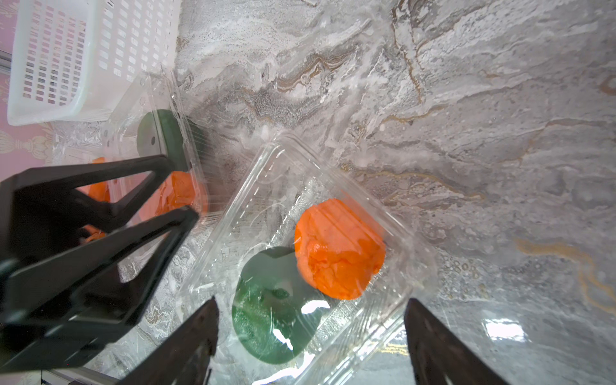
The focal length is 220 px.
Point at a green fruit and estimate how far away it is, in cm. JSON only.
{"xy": [279, 308], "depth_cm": 14.2}
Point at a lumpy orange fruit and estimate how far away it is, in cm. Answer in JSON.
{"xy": [338, 246], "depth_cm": 13.5}
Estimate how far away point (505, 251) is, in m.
0.138
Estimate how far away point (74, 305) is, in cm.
10.8
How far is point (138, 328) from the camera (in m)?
0.336
